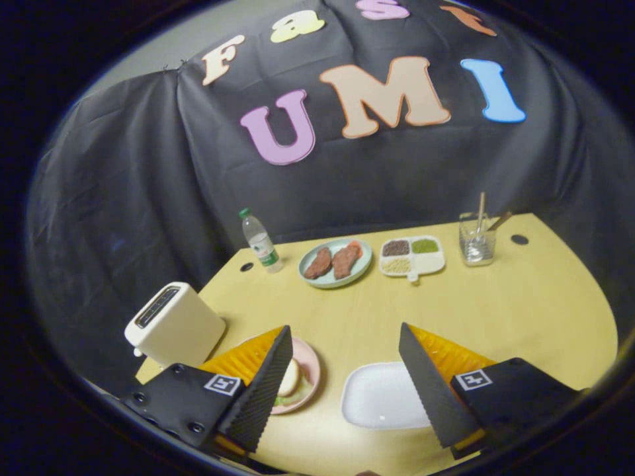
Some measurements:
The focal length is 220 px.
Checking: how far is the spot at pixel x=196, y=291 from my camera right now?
832 millimetres
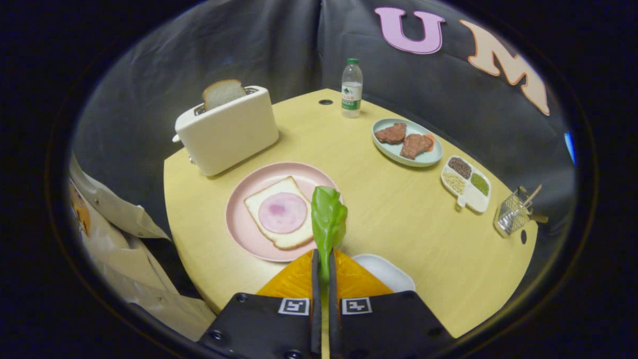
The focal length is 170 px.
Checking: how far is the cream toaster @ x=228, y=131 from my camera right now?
319 millimetres
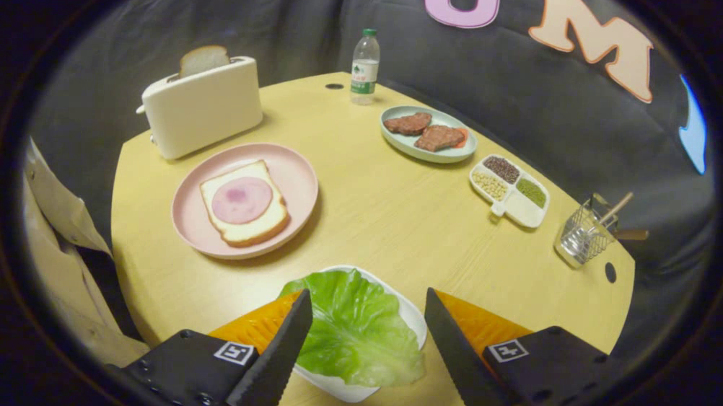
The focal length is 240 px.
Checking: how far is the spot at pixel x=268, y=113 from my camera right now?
496 millimetres
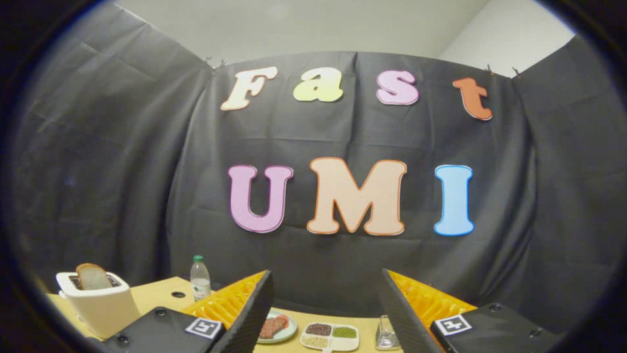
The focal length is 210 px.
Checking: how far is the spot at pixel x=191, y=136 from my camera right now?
1013 millimetres
